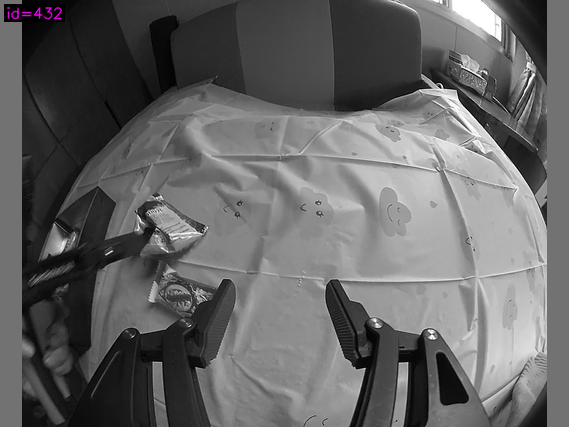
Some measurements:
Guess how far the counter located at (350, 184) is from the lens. 235 millimetres
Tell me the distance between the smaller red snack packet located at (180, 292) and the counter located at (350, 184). 229 millimetres
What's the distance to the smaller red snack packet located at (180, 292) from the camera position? 174 millimetres
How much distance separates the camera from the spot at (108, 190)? 320 millimetres
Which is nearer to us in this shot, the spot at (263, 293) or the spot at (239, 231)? The spot at (263, 293)
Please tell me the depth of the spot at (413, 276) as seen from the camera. 170 millimetres
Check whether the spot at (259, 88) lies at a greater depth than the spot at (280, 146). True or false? True
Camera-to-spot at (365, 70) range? 545 millimetres
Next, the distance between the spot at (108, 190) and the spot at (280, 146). 383 millimetres
